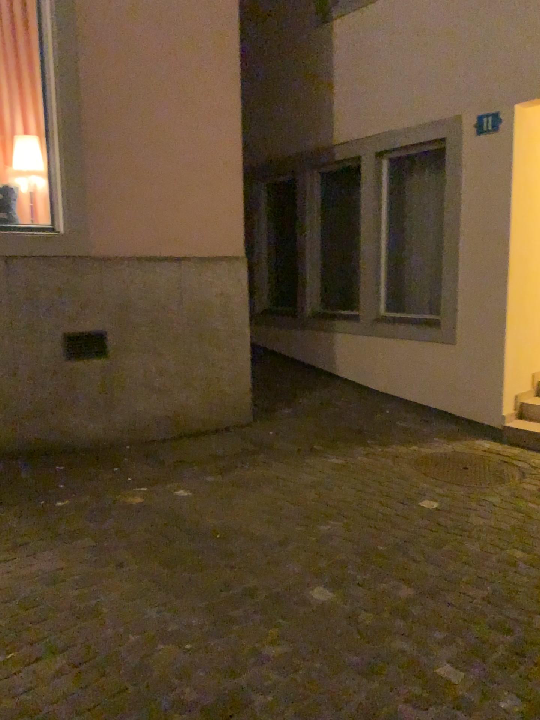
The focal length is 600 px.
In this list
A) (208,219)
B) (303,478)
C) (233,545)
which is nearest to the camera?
(233,545)

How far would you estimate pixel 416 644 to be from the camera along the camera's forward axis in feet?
7.25

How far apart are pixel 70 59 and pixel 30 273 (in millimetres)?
1484

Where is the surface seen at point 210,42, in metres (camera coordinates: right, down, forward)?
(-0.45, -2.39, 4.62)

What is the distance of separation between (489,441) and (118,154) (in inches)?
140

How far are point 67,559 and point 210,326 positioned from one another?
2500 mm

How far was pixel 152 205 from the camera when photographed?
450 cm

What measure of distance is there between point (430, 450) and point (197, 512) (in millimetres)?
1981

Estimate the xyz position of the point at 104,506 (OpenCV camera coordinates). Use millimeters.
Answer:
(-902, 844, 3275)

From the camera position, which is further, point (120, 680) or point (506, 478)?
point (506, 478)

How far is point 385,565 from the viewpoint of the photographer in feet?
9.06

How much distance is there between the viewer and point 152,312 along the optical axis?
4566 mm

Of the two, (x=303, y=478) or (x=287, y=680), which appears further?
(x=303, y=478)

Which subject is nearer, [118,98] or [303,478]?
[303,478]

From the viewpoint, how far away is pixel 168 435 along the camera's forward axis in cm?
466

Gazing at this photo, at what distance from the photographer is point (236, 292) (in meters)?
4.95

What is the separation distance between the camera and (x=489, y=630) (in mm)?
2311

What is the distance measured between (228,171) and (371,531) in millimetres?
3089

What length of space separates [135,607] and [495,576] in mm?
1583

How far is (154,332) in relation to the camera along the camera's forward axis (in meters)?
4.59

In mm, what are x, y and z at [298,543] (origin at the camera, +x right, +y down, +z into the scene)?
(144, 939, 2945)

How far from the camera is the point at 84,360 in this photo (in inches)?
170

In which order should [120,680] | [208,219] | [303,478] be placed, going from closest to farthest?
1. [120,680]
2. [303,478]
3. [208,219]
